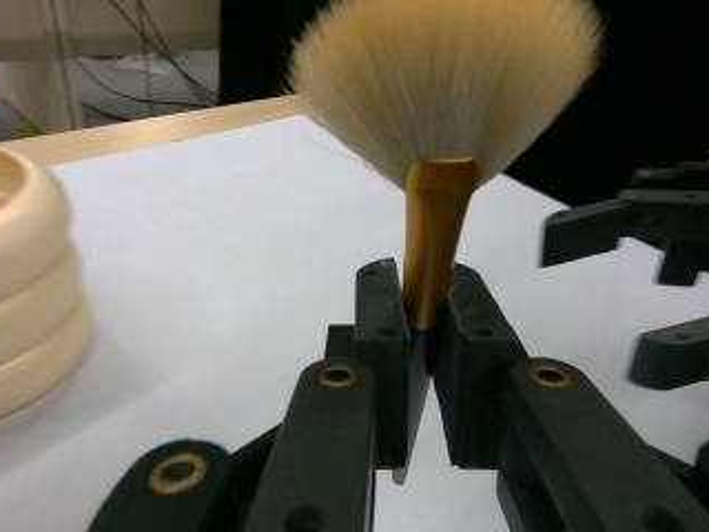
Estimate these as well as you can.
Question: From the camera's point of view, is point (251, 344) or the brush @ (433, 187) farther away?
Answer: point (251, 344)

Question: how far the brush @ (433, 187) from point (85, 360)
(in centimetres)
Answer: 23.9 cm

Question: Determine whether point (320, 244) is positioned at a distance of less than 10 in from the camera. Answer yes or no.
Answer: no

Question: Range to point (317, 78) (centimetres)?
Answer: 8.0 cm

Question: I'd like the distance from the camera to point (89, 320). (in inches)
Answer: 10.1 in

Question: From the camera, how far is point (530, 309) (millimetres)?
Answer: 360 mm

